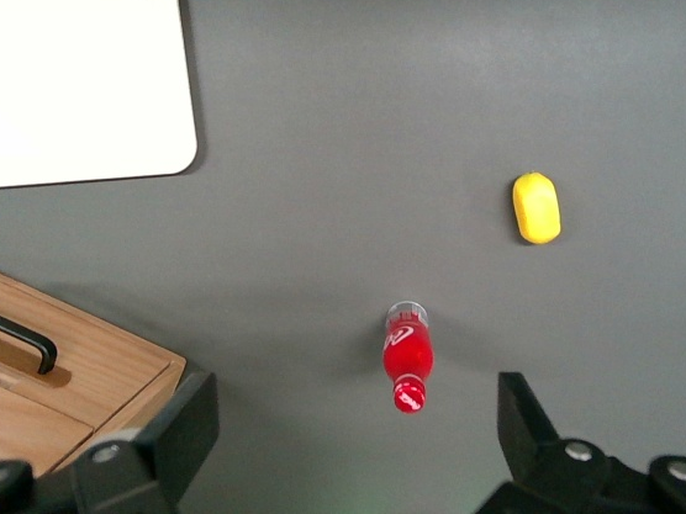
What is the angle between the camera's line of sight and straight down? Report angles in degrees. 15
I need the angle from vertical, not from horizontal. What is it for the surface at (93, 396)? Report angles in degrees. 1
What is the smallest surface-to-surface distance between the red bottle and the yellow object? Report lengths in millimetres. 145
